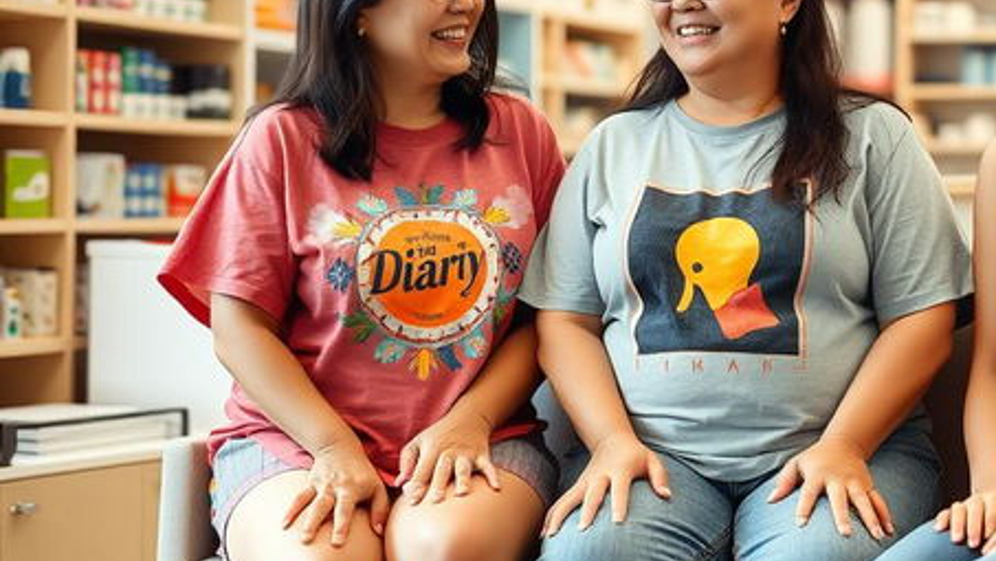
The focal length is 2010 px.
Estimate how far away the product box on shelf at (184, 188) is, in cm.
496.9
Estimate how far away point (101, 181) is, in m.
4.684
